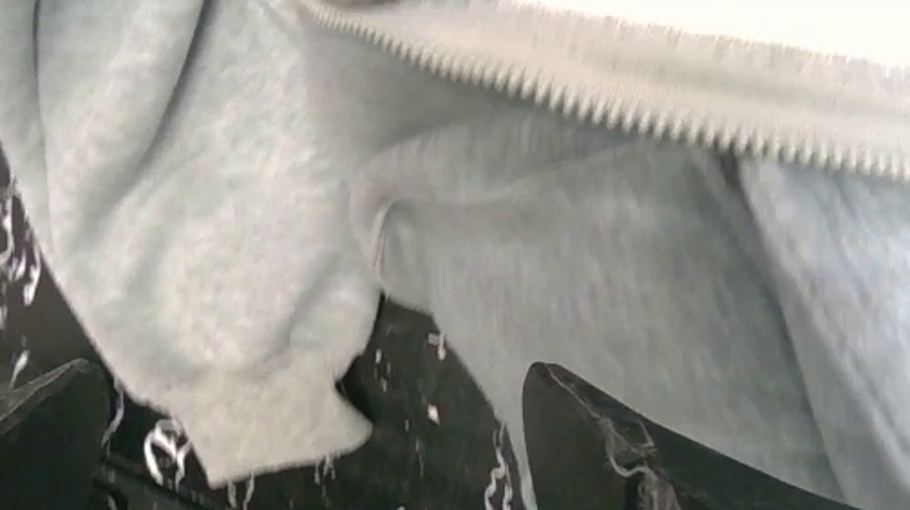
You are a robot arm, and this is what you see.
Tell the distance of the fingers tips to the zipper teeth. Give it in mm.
About 74 mm

